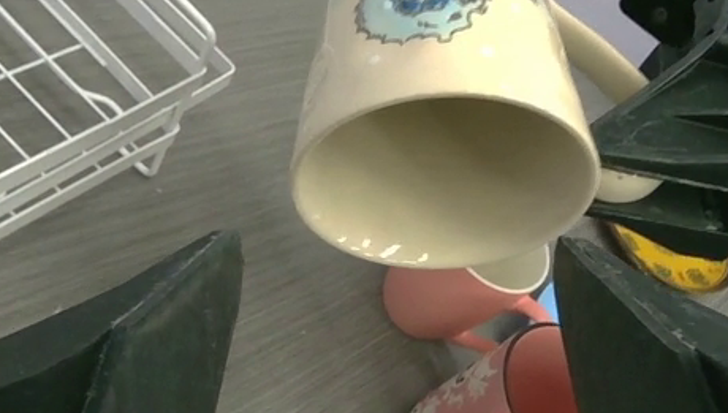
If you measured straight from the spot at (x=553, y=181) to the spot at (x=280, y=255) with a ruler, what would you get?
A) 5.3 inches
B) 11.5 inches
B
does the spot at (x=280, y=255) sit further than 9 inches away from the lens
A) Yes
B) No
A
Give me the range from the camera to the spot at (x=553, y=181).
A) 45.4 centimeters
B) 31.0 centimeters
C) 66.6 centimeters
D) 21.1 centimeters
D
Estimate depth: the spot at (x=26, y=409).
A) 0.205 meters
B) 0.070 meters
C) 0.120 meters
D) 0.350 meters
B
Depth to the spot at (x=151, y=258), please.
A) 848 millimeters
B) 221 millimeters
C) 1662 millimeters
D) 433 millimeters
D
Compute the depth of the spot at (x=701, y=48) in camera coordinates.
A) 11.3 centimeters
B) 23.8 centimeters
B
